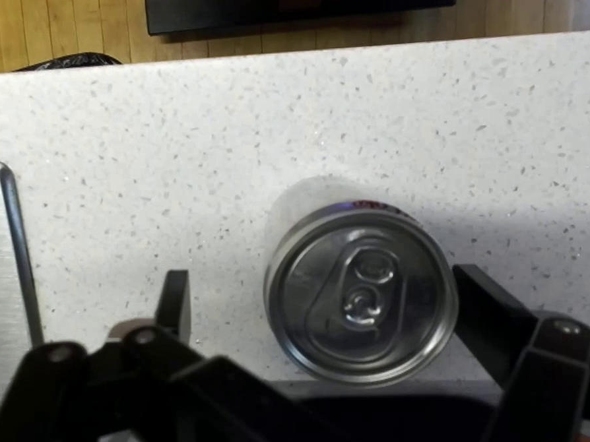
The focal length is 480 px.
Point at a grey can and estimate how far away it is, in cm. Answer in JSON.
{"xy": [360, 297], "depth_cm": 14.1}
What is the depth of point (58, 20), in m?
1.03
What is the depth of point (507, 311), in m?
0.13
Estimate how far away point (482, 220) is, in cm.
23.1
